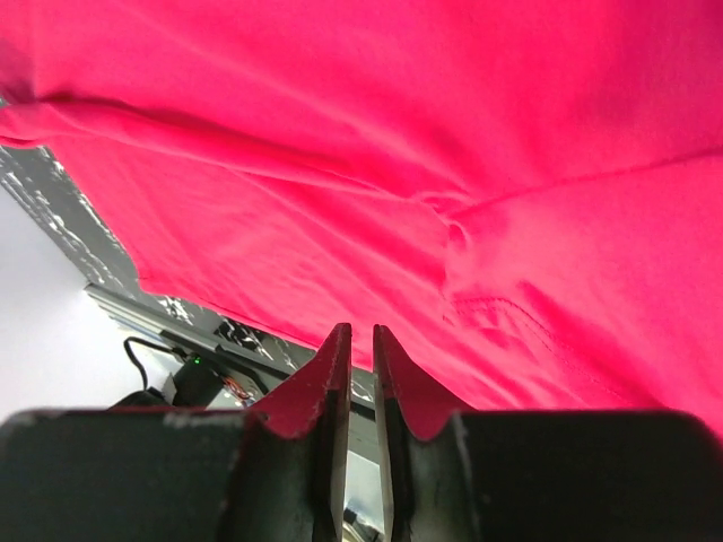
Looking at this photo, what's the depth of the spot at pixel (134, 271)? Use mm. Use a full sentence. The spot at pixel (134, 271) lies at roughly 523 millimeters from the camera.
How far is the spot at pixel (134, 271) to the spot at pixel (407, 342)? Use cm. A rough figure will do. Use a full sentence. The distance separating the spot at pixel (134, 271) and the spot at pixel (407, 342) is roughly 38 centimeters.
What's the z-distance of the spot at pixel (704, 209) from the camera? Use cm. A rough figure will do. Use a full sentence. Relative to the camera, the spot at pixel (704, 209) sits at a depth of 13 centimeters.
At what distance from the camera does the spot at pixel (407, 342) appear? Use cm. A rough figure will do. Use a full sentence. From the lens, the spot at pixel (407, 342) is about 30 centimeters away.
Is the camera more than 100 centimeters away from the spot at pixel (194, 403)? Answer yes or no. No
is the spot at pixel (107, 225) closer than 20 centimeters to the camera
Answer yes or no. No
